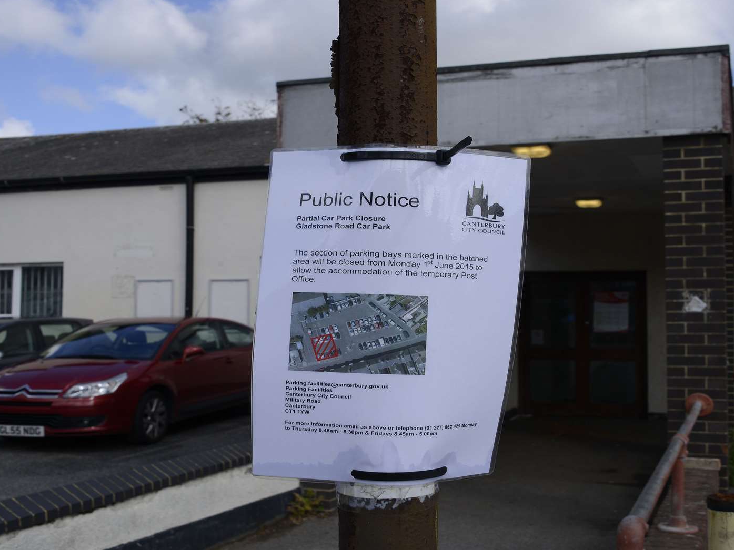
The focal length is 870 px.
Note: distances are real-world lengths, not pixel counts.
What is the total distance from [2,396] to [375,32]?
825 cm

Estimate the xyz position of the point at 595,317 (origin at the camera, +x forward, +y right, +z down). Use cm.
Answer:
(1374, 365, 67)

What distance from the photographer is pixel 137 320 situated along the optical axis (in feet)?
36.8

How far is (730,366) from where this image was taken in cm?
1023

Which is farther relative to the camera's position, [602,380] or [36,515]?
[602,380]

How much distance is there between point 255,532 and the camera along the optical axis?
7.16 meters

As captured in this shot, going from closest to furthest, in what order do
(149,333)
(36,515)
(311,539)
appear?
(36,515)
(311,539)
(149,333)

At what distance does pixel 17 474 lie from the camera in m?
8.15

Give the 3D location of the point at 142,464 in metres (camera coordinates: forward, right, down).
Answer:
(8.53, -2.16, 1.83)

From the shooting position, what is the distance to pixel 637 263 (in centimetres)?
1347

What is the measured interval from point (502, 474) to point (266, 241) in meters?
7.46

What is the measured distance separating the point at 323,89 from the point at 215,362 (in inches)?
181

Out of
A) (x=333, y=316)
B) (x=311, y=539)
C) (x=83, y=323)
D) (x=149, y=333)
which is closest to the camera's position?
(x=333, y=316)

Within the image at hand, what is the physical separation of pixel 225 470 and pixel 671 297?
3857 millimetres

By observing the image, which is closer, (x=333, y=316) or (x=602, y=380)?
(x=333, y=316)

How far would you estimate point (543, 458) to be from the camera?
10211 mm

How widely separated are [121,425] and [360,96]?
7.73 meters

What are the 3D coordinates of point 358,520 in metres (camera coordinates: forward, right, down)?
(2.31, -0.02, 0.65)

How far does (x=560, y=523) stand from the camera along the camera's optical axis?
7283 mm

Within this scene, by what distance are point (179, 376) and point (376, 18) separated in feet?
27.9

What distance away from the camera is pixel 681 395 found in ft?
22.8

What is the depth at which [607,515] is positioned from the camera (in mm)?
7496

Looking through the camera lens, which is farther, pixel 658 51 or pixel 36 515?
pixel 658 51
